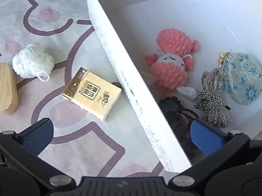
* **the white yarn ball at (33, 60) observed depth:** 29.6 cm
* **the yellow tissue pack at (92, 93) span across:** 7.3 cm
